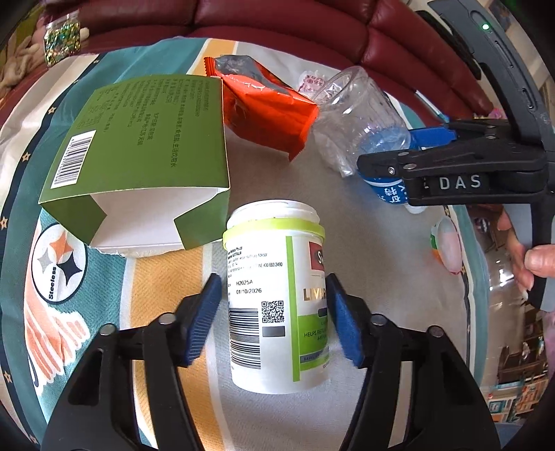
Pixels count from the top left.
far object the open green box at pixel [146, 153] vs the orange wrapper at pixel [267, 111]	The orange wrapper.
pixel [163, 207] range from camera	3 inches.
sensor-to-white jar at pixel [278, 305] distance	3 inches.
